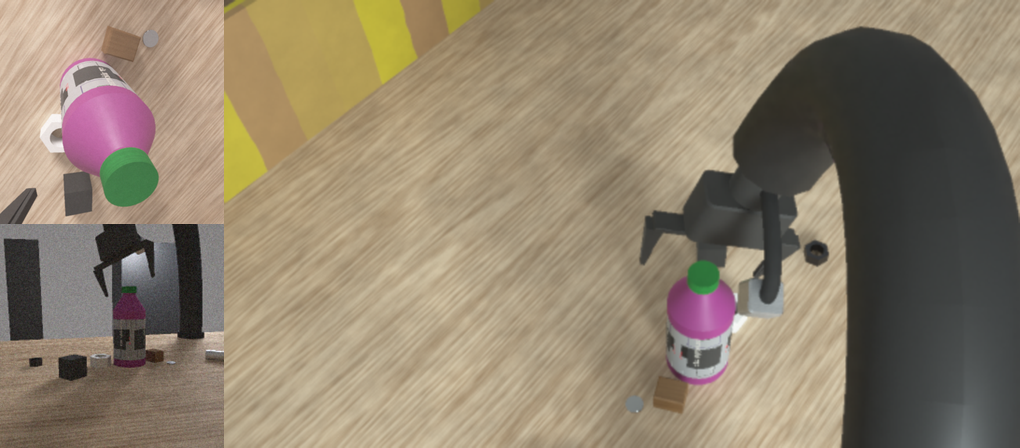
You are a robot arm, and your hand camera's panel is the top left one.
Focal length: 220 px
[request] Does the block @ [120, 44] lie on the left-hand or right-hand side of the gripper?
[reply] left
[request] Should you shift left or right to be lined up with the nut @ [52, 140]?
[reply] left
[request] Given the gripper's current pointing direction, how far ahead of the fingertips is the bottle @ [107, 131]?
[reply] 1.9 cm
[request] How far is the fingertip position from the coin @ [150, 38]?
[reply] 17.9 cm
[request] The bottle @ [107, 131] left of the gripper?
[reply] yes
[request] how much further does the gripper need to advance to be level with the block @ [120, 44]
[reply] 13.2 cm
